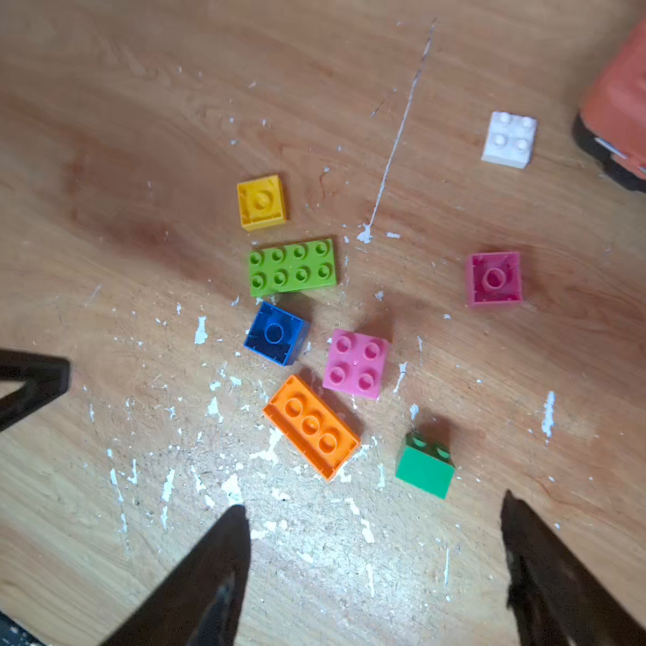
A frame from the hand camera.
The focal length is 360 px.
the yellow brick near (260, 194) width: 3.4 centimeters.
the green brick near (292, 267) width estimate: 3.2 centimeters.
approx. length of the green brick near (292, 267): 6.3 centimeters.
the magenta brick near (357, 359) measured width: 3.2 centimeters.
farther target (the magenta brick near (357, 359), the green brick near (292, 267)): The green brick.
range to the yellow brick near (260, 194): 26.9 centimeters.
